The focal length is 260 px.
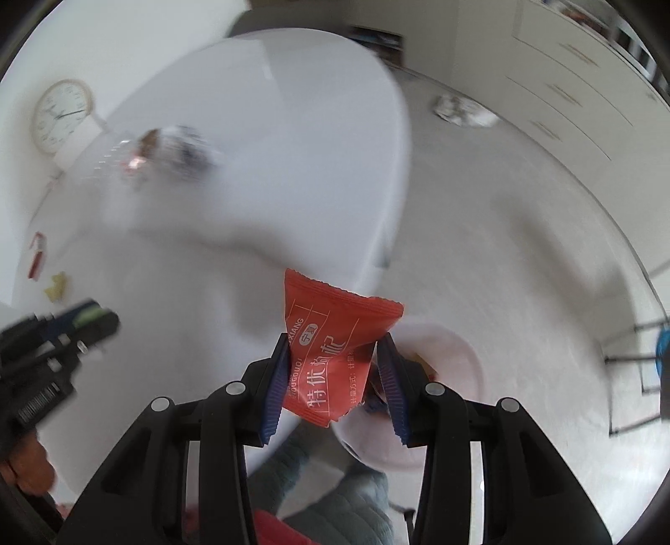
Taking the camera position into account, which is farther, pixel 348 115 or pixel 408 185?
pixel 408 185

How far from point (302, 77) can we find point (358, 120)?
0.158 m

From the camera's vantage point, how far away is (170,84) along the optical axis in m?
0.425

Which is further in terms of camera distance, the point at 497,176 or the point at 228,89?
the point at 497,176

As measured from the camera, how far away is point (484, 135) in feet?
3.773

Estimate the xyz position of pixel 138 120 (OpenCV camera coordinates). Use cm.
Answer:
(-44.1, -35.0, 37.0)

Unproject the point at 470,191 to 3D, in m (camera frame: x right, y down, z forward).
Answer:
(0.629, -0.393, 1.037)

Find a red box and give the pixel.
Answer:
(38,256)

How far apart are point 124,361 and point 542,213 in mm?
1514

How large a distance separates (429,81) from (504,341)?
1.761 m

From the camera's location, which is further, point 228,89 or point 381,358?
point 228,89

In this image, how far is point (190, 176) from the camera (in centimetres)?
24.8

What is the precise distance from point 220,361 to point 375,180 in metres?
0.193

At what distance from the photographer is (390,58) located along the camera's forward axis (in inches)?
57.60

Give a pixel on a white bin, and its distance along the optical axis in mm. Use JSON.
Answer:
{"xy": [452, 369], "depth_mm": 427}

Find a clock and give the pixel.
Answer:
(63, 115)

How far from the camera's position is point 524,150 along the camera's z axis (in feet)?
3.574

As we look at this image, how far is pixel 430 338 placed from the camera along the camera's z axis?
432 millimetres

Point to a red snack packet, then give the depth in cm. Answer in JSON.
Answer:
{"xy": [331, 356], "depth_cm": 10.3}

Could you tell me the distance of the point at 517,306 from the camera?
2.751 feet

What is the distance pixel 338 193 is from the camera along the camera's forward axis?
0.211 metres
